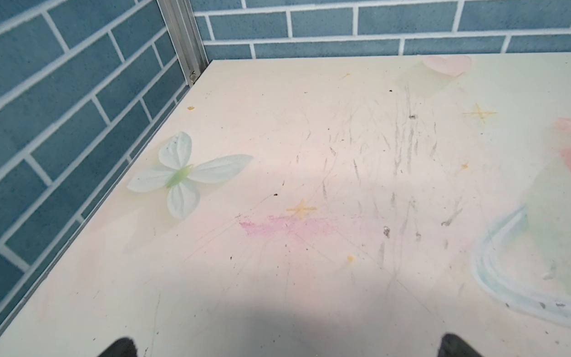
[request] In three-dimensional space, how far apart are the point at (107, 206) and the point at (490, 303)? No need to be exact. Reply in plain English.
[reply] The point at (490, 303) lies at a distance from the point at (107, 206) of about 303 mm.
[request] In three-dimensional space, how far apart are the point at (510, 344) and the point at (43, 178)? No need to be exact. Reply in plain English.
[reply] The point at (43, 178) lies at a distance from the point at (510, 344) of about 383 mm.
[request] In three-dimensional space, how far apart are the point at (354, 133) and the point at (47, 68)? No need to be exact. Reply in plain English.
[reply] The point at (47, 68) lies at a distance from the point at (354, 133) of about 298 mm.
[request] Less than 200 mm between the lens and the point at (107, 206)? (yes/no)
[reply] No.
[request] Tell me how far into the scene the point at (286, 143) sits, measured from the camera. No need to be exact. Reply in plain English.
[reply] The point at (286, 143) sits 306 mm from the camera.
[request] Which is closer: the point at (47, 68), the point at (510, 344)? Reply in plain English.
[reply] Comparing how far the point at (47, 68) and the point at (510, 344) are from the camera, the nearer is the point at (510, 344).
